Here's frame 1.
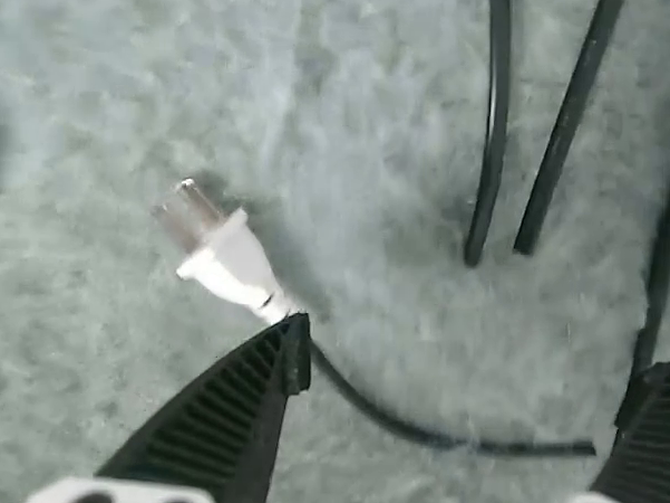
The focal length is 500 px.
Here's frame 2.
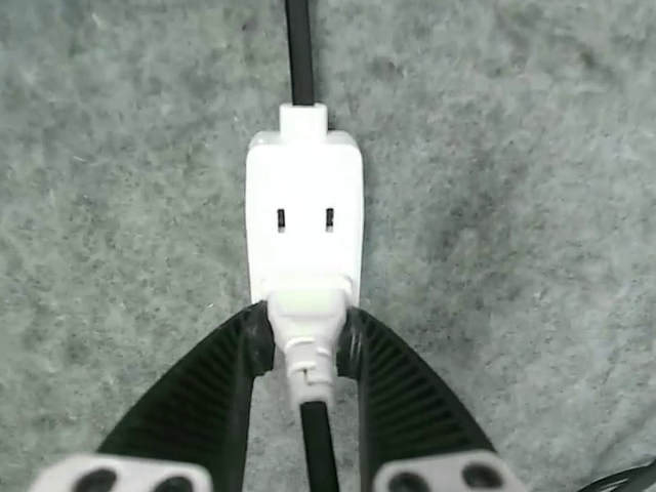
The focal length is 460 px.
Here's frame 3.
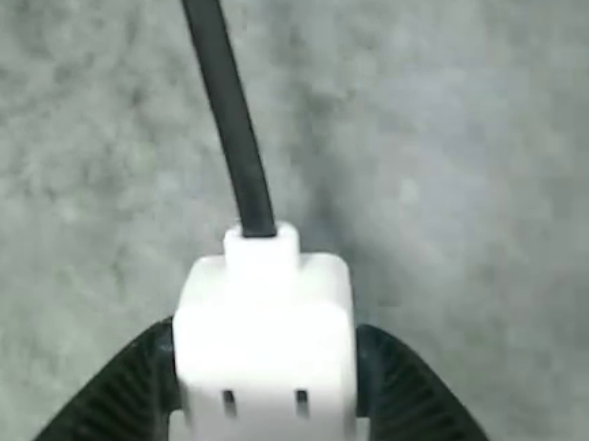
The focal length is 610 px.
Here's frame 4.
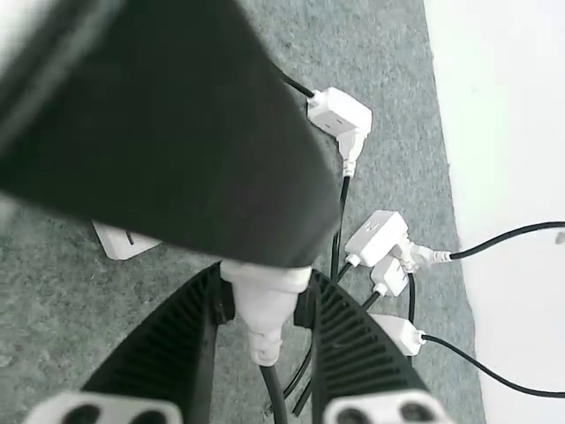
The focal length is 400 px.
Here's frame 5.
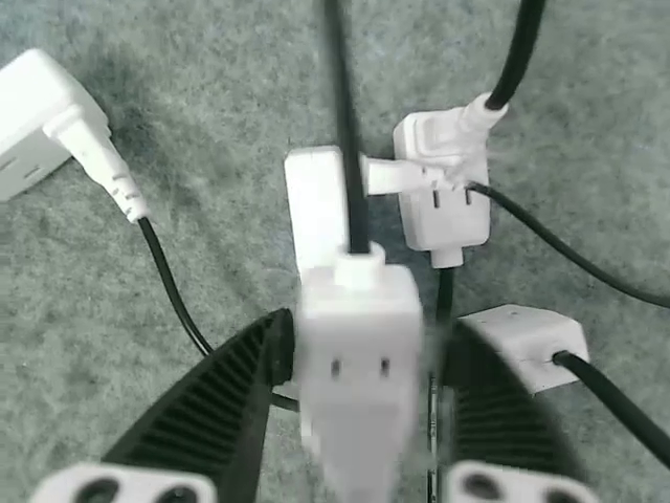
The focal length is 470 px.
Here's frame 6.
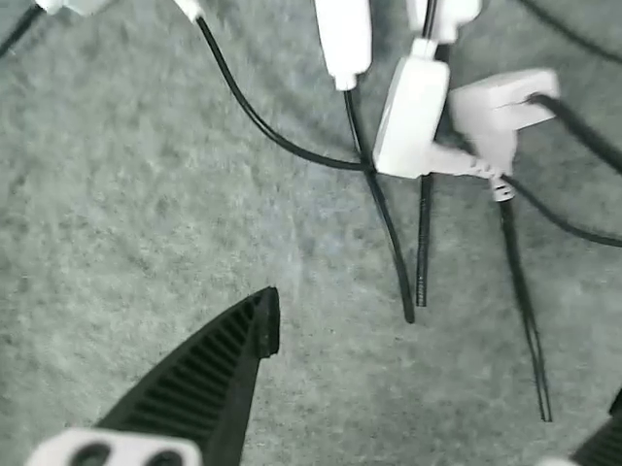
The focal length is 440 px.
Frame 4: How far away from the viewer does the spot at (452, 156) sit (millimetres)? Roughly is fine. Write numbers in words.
four hundred fifty-three millimetres
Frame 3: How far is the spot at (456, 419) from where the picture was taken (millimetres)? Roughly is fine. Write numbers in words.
ninety-five millimetres
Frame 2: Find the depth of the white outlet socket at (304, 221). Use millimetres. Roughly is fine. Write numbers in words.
one hundred six millimetres
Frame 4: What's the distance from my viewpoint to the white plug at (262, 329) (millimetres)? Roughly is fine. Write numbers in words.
one hundred twenty-five millimetres
